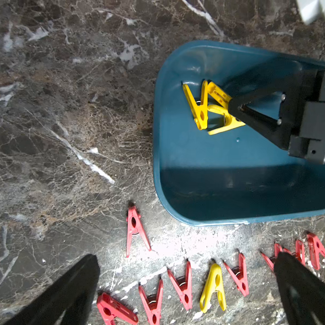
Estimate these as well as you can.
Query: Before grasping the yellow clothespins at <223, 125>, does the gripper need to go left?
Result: no
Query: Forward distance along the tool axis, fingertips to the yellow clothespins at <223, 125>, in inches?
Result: 6.8 in
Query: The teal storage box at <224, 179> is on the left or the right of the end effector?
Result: right
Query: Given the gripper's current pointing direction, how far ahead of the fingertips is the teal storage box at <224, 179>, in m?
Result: 0.147 m
